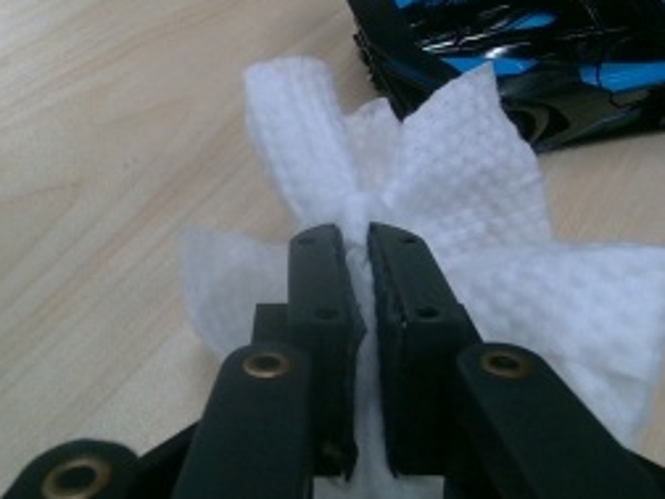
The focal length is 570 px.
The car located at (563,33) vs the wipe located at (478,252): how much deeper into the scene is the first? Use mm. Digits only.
55
